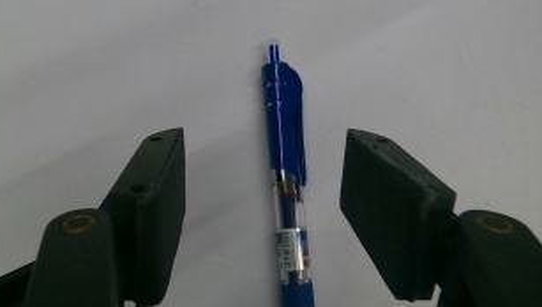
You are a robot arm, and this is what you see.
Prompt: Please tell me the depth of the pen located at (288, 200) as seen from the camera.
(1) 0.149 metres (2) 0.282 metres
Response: 1

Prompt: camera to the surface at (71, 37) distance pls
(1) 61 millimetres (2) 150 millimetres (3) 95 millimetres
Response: 2

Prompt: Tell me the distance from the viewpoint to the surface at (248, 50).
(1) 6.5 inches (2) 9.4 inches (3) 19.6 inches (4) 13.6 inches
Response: 1

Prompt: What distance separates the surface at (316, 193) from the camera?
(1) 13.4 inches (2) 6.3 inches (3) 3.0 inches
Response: 2

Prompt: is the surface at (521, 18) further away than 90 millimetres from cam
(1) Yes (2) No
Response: 1

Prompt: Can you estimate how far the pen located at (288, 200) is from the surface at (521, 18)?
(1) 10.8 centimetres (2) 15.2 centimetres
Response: 2

